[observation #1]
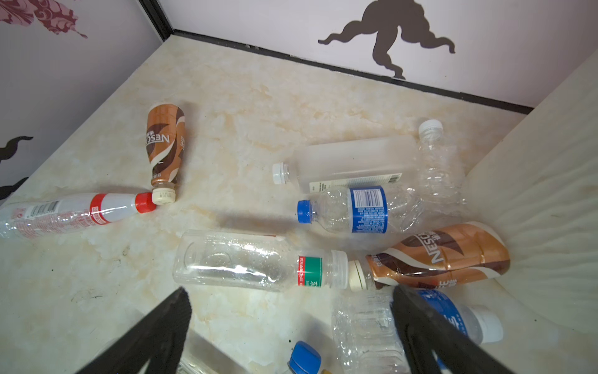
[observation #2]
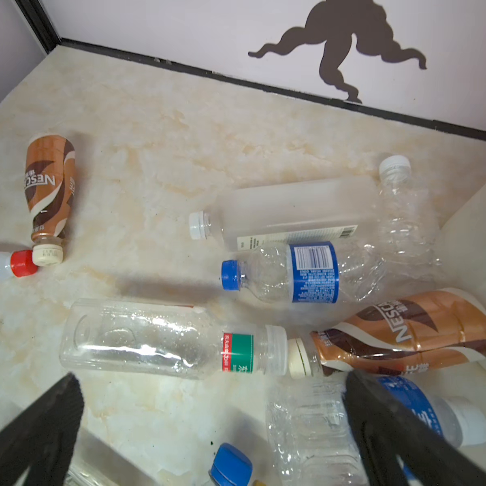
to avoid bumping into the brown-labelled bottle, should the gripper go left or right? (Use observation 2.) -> Left.
